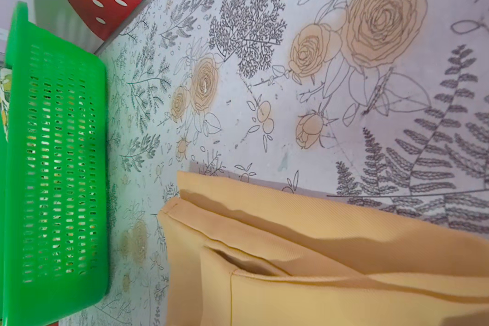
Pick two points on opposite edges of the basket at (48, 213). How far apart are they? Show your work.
Physical size ~ 31.0 cm
Opposite edges: (48, 323), (54, 35)
Size in pixels = sqrt((54 - 48)**2 + (323 - 35)**2) = 288 px
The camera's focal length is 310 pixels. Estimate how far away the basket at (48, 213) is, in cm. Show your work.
Depth = focal length * physical size / size in pixels = 310 * 31.0 / 288 = 33.4 cm
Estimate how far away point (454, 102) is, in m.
0.114
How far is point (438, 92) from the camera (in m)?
0.118
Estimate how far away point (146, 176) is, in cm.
31.4
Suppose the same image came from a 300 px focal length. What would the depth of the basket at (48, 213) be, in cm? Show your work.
Depth = focal length * physical size / size in pixels = 300 * 31.0 / 288 = 32.3 cm
